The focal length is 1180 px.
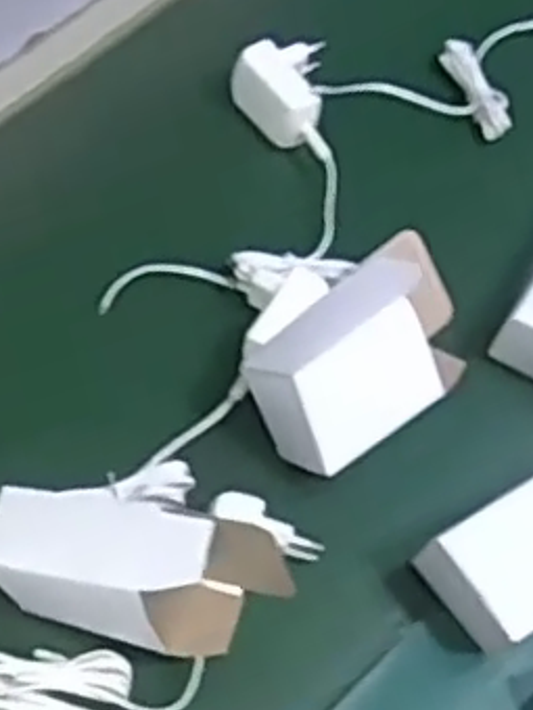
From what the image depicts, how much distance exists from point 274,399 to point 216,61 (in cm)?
28.0

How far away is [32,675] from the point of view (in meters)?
0.583

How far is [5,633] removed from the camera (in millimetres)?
592

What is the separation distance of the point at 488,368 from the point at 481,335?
2.0 centimetres

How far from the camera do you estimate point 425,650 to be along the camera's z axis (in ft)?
2.066

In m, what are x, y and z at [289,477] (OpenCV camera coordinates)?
(0.013, 0.069, 0.660)

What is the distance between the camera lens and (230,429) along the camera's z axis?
0.662 metres

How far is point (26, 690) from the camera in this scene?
576 millimetres

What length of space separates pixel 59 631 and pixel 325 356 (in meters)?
0.200

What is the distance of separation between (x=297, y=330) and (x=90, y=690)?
0.223 m

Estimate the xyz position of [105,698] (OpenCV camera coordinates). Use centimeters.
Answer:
(-8.1, 17.3, 57.9)

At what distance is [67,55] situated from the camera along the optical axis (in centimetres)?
77.5

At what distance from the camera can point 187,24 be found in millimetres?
810

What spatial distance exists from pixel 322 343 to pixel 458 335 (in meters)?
0.124

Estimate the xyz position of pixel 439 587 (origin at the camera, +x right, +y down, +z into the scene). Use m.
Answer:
(0.090, 0.122, 0.620)

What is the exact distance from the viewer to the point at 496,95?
796 millimetres

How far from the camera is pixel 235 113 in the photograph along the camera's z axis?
2.614ft
